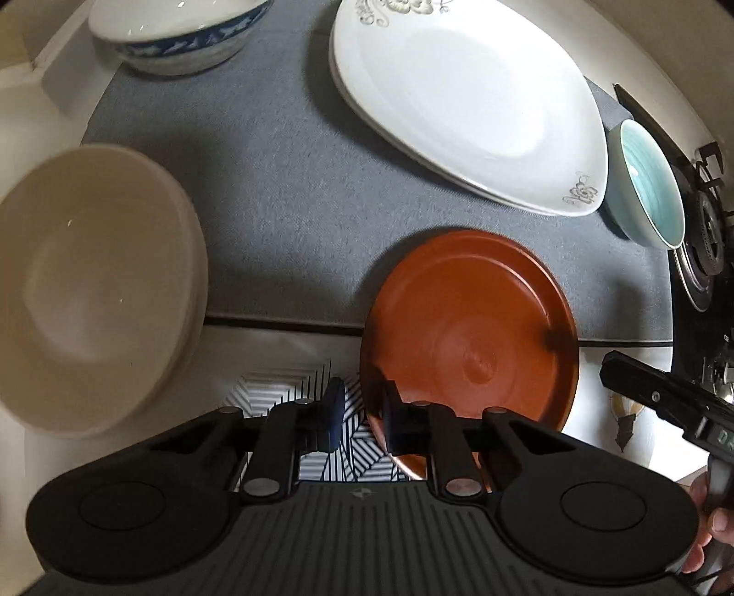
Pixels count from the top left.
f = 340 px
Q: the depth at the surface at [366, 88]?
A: 14.8 cm
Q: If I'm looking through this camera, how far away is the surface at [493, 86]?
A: 19.2 cm
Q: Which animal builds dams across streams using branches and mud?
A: The beaver
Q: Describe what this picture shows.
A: A black gripper is held over a reddish-brown plate, with white plates and several bowls around it on a grey and white surface.
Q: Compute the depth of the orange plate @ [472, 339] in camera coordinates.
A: 16.9 cm
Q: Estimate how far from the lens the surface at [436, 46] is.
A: 18.3 cm
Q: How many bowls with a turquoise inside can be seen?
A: There is one bowl with a turquoise inside.
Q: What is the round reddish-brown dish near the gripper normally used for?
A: Serving or holding food
